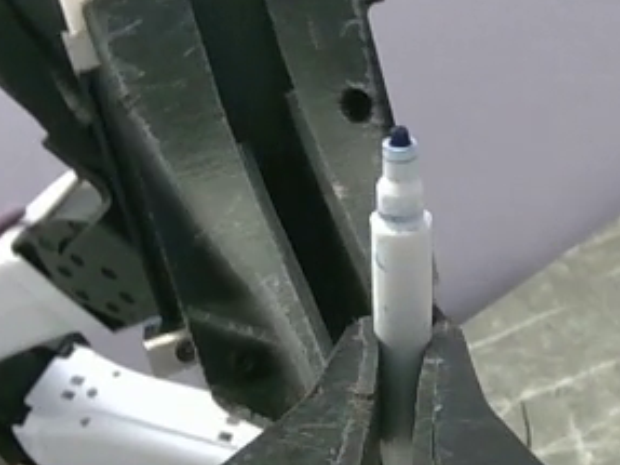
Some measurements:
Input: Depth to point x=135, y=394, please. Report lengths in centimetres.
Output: 50.2
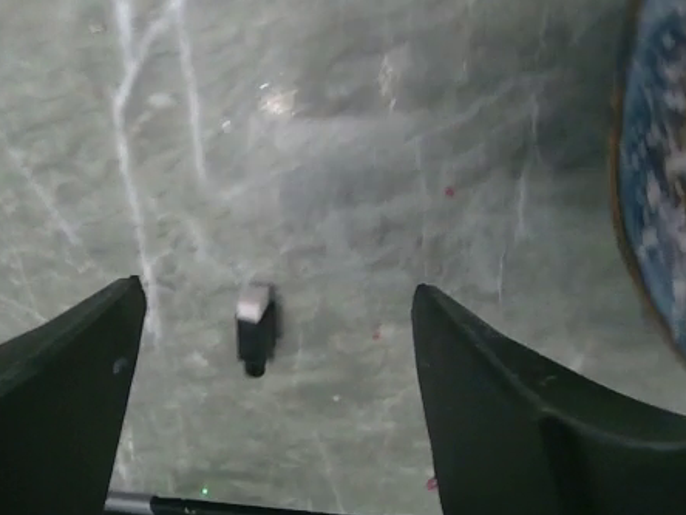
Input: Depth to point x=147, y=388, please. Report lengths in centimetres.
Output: 28.5
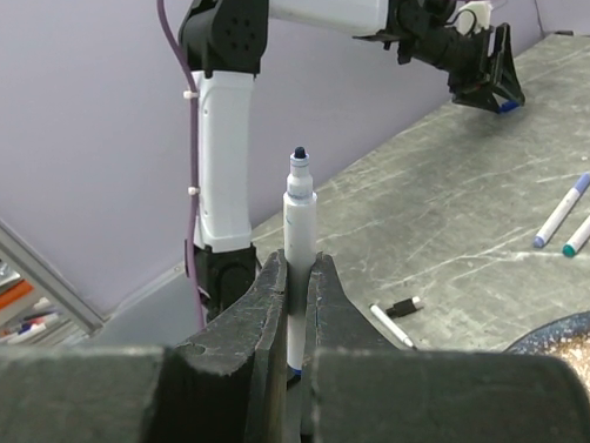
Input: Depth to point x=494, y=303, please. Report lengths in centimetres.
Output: 47.6
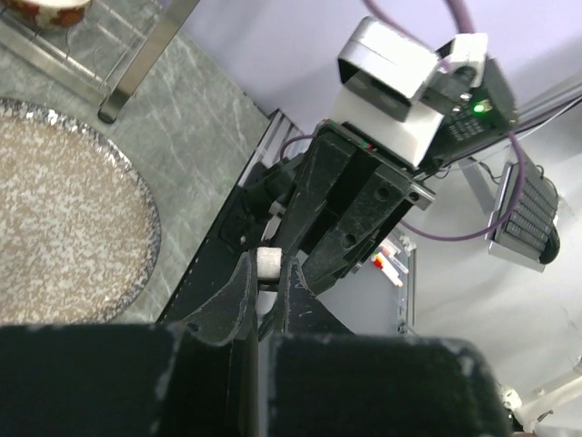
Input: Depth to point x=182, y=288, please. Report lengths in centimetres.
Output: 47.4
